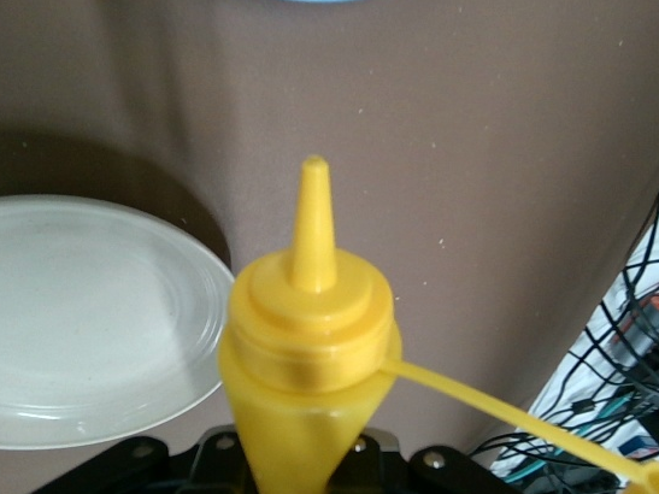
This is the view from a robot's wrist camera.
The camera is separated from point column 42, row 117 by 20.8 centimetres.
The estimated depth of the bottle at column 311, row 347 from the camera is 9.4 centimetres.
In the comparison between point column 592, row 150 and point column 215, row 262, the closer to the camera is point column 215, row 262.
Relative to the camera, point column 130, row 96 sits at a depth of 21.4 centimetres.
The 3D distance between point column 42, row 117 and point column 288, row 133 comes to 11.3 centimetres.
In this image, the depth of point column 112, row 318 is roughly 28.7 centimetres.
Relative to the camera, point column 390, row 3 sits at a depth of 22.3 centimetres.
